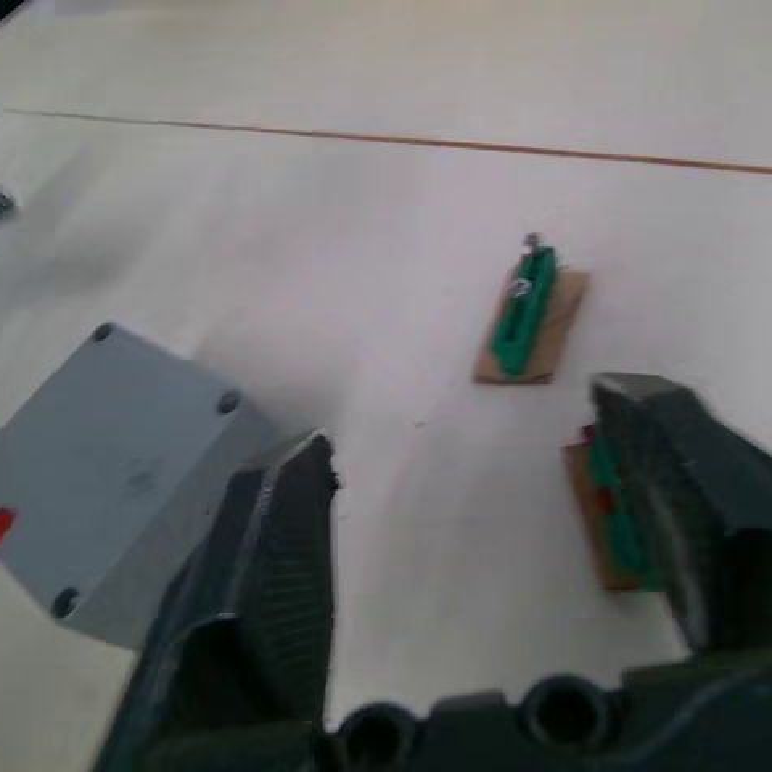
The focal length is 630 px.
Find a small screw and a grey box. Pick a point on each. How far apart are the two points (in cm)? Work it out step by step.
Small screw: at (230, 401), depth: about 16.1 cm
Grey box: at (110, 470), depth: about 15.9 cm
Offset in the image plane: about 3.5 cm
Depth offset = 16.1 - 15.9 = 0.2 cm
Straight-line distance = sqrt(offset in the image plane^2 + depth offset^2) = sqrt(3.5^2 + 0.2^2) = 3.5 cm
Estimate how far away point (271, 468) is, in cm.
8.3
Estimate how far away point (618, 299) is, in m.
0.201
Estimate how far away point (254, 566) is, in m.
0.069
